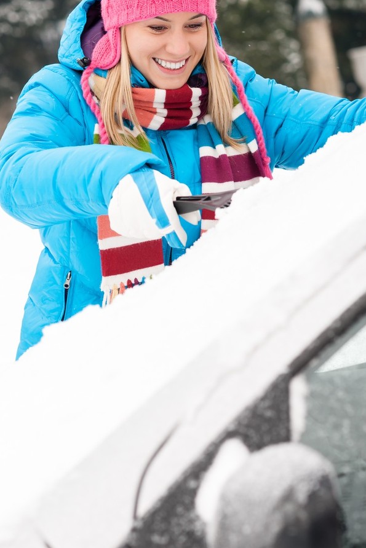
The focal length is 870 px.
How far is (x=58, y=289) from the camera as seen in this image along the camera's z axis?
226 centimetres

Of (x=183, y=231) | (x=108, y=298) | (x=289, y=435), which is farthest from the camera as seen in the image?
(x=108, y=298)

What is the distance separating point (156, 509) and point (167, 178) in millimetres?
714

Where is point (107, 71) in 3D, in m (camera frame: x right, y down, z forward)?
(-0.19, -0.51, 2.19)

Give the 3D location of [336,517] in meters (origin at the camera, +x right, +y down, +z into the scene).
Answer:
(0.16, 0.25, 0.93)

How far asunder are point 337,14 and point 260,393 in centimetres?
1689

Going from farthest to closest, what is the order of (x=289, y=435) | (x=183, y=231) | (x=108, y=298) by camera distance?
(x=108, y=298)
(x=183, y=231)
(x=289, y=435)

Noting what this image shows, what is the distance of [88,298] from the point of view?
7.26ft

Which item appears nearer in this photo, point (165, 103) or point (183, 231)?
point (183, 231)

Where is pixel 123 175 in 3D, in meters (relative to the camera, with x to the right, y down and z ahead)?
(-0.11, -0.18, 1.61)

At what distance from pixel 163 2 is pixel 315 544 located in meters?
1.53

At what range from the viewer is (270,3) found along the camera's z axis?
46.6ft

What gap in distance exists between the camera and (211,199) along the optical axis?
1.67 metres

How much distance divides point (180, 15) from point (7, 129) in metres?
0.52

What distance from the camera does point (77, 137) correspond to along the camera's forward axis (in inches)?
86.7

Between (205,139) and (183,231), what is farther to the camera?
(205,139)

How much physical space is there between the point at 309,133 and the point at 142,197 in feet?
3.16

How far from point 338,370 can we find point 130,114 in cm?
120

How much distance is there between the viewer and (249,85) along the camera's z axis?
2.42m

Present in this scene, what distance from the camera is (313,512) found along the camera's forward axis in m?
0.91

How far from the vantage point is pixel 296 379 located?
105cm

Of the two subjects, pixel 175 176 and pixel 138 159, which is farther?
pixel 175 176

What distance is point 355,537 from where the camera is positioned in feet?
3.51
